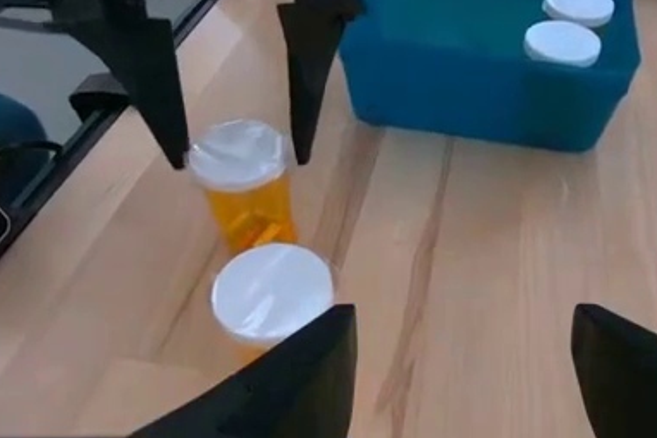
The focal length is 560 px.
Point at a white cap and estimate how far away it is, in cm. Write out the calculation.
Pixel: (272, 285)
Edges: (220, 324), (319, 258)
Size in the image = √((319 - 220)² + (324 - 258)²) = 119 px
True size ≈ 4.4 cm
Distance from the camera = focal length × true size / size in the image = 560 × 4.4 / 119 = 20.7 cm
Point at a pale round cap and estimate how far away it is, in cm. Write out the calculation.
Pixel: (238, 155)
Edges: (188, 156), (286, 156)
Size in the image = 286 - 188 = 98 px
True size ≈ 4.6 cm
Distance from the camera = focal length × true size / size in the image = 560 × 4.6 / 98 = 26.3 cm
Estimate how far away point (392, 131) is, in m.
0.377
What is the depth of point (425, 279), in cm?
29.6
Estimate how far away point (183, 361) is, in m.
0.261
